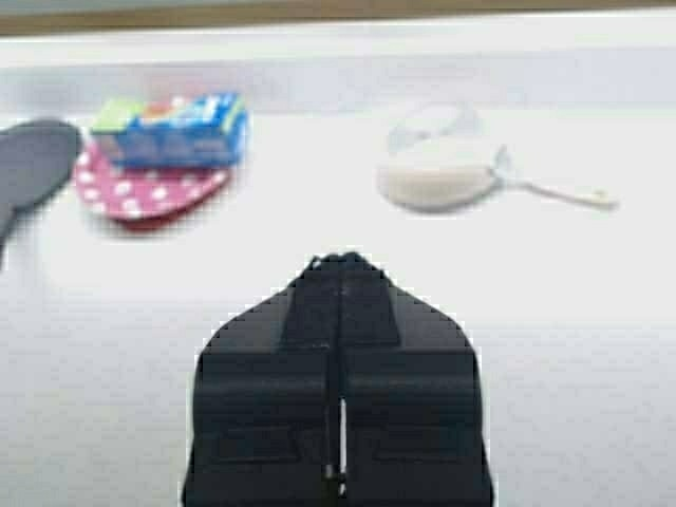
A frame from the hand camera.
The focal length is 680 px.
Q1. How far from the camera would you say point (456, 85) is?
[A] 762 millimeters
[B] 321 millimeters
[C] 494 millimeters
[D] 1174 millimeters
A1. A

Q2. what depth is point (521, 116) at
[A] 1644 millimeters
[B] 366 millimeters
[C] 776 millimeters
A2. C

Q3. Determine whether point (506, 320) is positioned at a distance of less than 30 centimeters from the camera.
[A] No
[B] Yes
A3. A

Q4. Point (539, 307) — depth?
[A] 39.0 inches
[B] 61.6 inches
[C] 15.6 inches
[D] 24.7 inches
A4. D

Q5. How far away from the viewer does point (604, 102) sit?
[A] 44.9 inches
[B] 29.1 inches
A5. B

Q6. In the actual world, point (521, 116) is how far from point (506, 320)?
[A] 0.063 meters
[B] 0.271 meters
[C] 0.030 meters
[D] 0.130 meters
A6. B

